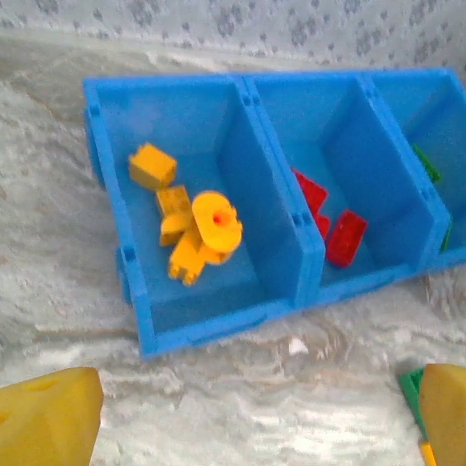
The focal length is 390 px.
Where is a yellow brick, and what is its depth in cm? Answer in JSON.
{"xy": [152, 167], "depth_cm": 41.3}
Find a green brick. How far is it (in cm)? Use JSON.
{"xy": [410, 380], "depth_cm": 40.6}
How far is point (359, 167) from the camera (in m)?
0.48
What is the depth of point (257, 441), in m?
0.36
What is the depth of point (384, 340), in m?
0.44
